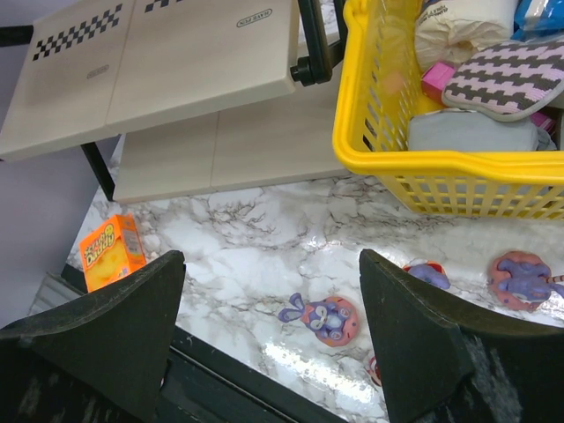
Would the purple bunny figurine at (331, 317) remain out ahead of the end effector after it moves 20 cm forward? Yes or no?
No.
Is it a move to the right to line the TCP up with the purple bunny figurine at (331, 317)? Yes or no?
Yes.
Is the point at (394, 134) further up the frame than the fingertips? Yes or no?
Yes.
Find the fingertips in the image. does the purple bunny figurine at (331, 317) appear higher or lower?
Lower.
